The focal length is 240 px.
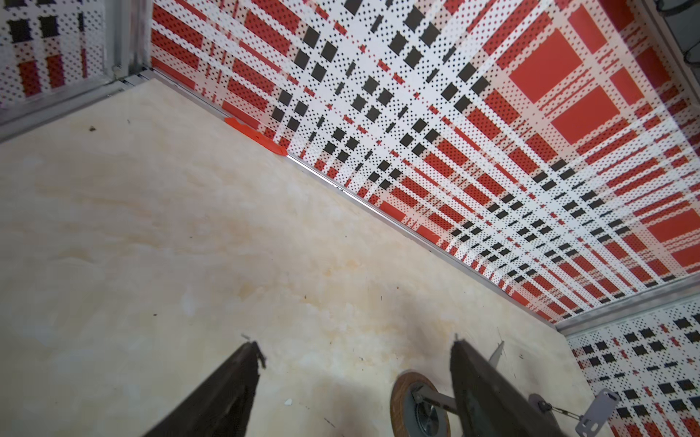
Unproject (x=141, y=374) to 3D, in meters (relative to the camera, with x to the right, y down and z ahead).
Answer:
(-0.165, 0.116, 0.190)

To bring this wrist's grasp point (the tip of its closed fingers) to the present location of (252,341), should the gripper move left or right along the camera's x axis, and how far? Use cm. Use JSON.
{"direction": "left", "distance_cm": 10.2}

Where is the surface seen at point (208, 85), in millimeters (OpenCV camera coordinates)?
(-251, -211, 424)

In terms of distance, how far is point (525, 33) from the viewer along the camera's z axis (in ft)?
1.110

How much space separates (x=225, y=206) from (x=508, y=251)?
2.126 feet

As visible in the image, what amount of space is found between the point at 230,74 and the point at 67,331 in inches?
14.91

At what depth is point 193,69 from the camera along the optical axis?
0.408m

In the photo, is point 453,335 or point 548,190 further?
point 548,190

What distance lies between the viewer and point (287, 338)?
0.268 m

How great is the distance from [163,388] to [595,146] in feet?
2.187

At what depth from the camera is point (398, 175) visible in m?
0.518

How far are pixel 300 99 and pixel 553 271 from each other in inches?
28.98

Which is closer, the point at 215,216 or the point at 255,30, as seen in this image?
the point at 215,216

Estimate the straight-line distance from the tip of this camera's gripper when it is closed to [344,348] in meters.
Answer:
0.228

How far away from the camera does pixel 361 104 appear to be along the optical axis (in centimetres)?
42.7

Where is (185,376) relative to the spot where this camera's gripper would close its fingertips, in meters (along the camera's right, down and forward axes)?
(-0.140, 0.075, 0.109)

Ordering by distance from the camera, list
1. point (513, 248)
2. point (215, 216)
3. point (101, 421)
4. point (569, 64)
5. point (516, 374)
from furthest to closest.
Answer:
point (513, 248) → point (516, 374) → point (569, 64) → point (215, 216) → point (101, 421)

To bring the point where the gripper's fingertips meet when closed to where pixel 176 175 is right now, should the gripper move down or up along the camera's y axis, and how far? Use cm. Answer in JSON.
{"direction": "up", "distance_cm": 9.7}

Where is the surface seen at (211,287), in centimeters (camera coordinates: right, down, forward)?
(-14.7, 6.9, 25.4)

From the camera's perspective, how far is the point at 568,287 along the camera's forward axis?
2.200 feet

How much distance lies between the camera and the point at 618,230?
21.22 inches

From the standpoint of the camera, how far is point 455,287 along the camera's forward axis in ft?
1.714

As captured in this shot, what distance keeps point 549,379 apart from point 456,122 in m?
0.556

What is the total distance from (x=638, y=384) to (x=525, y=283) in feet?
1.055

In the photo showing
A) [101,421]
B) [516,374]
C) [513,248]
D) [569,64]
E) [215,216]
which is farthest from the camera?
[513,248]

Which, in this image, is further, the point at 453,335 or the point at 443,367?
the point at 453,335

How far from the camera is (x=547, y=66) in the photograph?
0.361 metres
